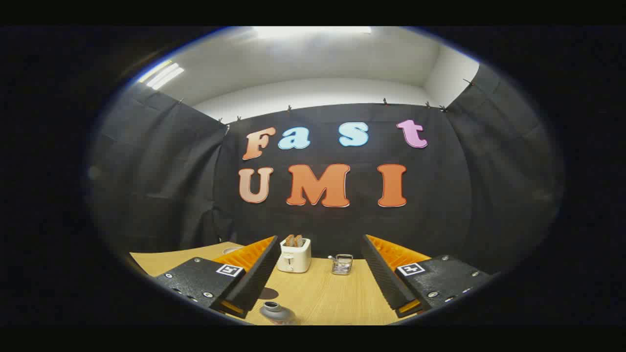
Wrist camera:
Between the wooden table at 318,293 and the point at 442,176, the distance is 38.9 inches.
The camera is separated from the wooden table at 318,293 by 17.0 inches.
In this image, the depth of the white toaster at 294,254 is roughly 22.6 inches.
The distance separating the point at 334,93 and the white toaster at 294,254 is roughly 66.8 inches.
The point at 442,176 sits 30.7 inches from the camera.
